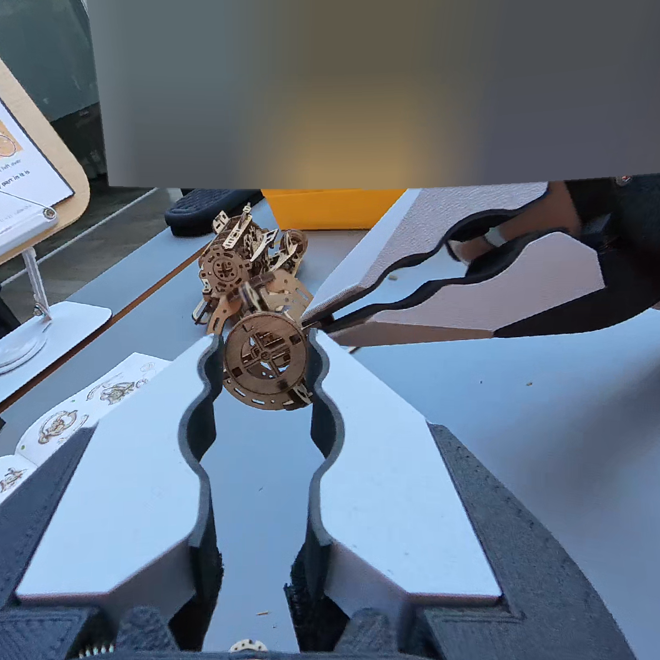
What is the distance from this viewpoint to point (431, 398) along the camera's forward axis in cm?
30.8

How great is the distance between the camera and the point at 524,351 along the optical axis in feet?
1.072

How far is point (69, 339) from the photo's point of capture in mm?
509

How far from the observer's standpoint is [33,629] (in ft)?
0.165

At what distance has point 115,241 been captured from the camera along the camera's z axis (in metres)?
3.584

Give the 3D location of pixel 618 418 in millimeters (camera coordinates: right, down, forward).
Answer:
(154, 51, 267)

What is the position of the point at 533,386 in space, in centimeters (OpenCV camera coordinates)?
(12.3, 3.9, 29.8)

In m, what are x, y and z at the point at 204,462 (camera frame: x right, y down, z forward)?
(-0.091, 0.096, 0.302)

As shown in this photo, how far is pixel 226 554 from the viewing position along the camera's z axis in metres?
0.239

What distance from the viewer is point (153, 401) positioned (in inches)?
3.78

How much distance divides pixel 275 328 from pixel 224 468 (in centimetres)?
18.1

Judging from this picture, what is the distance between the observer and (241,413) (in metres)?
0.337

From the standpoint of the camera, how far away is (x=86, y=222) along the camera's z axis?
171.13 inches

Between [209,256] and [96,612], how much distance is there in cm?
38.9
